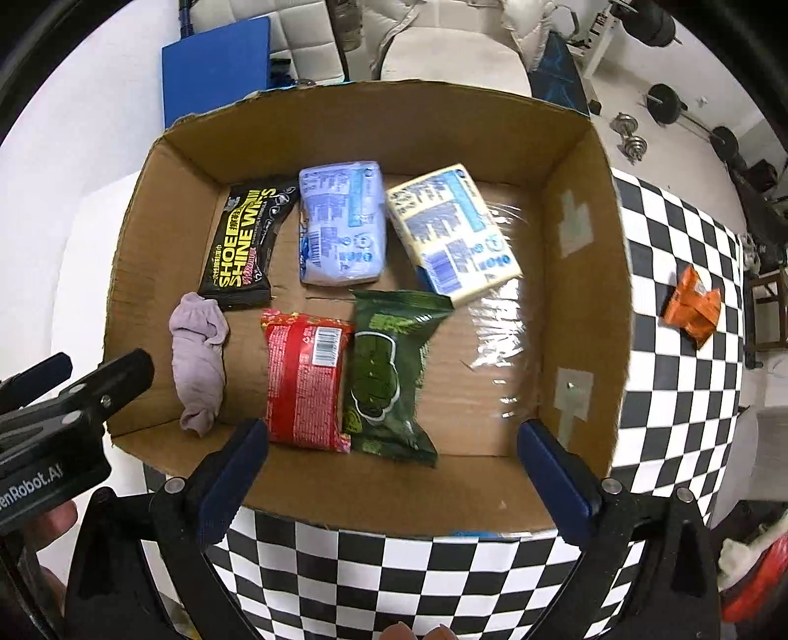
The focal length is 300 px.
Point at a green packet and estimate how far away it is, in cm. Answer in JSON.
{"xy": [389, 374], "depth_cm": 19.1}
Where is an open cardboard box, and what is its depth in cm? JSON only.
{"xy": [394, 128], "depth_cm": 18.3}
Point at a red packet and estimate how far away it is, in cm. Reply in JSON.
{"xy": [306, 379], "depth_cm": 20.8}
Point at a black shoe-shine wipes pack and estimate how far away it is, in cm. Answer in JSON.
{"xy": [244, 244], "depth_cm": 22.8}
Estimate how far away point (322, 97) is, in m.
0.15
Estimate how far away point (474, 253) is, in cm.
18.8
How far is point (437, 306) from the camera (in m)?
0.19
